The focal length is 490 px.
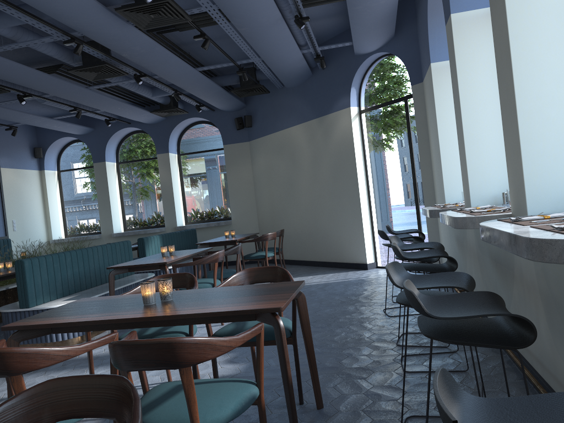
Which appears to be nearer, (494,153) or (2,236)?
(494,153)

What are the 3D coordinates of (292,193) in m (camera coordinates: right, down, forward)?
(0.20, -0.35, 9.57)

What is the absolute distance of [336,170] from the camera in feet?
27.6

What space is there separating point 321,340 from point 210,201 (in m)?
7.62

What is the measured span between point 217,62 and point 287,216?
3.22m

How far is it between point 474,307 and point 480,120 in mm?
2796

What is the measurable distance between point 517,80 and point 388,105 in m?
5.02

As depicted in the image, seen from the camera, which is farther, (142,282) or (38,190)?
(38,190)

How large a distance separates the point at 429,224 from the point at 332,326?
289cm

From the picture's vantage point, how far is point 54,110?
11.0 meters

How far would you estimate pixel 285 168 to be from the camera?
31.8ft

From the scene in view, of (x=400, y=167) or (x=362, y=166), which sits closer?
(x=400, y=167)

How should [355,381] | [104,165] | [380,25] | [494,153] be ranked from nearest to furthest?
[355,381] → [494,153] → [380,25] → [104,165]

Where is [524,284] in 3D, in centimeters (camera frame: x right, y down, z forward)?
(141, 43, 285)

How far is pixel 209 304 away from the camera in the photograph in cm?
241

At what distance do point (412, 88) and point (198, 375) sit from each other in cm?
508

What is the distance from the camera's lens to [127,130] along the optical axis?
11.6m

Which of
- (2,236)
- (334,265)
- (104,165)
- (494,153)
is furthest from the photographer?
(104,165)

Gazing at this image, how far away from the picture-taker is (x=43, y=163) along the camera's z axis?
11710 mm

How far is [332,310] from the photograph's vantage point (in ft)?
17.5

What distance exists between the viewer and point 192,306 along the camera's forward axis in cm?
241

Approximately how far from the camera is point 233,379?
2119 millimetres

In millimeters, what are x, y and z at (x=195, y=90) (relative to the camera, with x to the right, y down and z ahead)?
(-1509, -2126, 8549)
